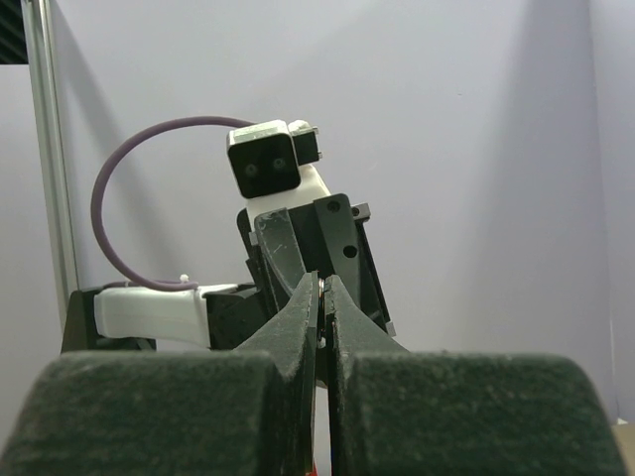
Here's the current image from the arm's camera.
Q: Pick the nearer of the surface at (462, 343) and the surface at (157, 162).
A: the surface at (157, 162)
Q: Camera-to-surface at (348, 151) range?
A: 725mm
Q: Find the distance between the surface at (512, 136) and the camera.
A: 766mm
